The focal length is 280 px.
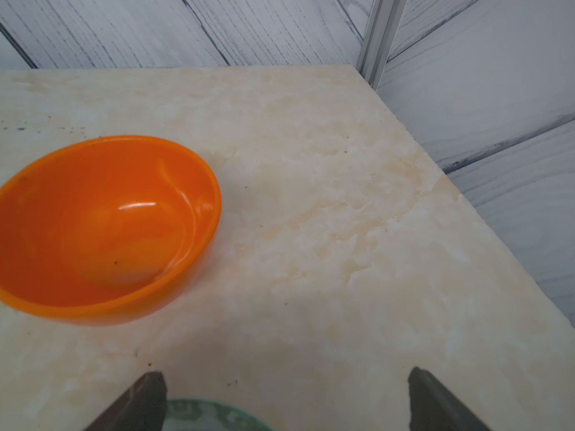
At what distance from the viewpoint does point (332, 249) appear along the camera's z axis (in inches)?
8.09

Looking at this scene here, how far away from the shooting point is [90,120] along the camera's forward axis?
0.262 meters

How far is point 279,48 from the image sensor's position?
379mm

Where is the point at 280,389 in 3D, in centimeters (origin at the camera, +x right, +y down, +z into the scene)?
(-0.4, 8.5, 14.9)

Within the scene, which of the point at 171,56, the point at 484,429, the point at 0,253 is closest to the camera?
the point at 484,429

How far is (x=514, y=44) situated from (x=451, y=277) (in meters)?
0.226

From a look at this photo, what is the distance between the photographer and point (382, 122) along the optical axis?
317mm

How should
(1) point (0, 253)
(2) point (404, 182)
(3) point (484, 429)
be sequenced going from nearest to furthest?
(3) point (484, 429) < (1) point (0, 253) < (2) point (404, 182)

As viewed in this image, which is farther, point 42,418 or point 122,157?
point 122,157

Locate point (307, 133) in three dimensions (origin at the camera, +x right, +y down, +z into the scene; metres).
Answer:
(0.020, -0.078, 0.286)

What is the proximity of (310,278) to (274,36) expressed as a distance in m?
0.317

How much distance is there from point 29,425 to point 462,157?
402 mm

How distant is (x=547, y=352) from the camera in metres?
0.178

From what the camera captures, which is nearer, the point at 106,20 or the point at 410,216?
the point at 410,216

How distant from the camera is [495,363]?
0.557 feet

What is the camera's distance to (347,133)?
0.295 m

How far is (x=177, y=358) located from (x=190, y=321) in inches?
0.73

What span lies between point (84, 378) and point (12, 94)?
0.285 m

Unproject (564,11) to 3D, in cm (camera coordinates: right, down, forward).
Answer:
(23.0, -15.8, 23.0)

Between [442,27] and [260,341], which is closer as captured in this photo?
[260,341]

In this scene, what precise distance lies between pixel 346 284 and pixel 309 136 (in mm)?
153

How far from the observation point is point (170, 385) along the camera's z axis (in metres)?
0.144

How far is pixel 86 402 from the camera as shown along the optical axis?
13.6 cm
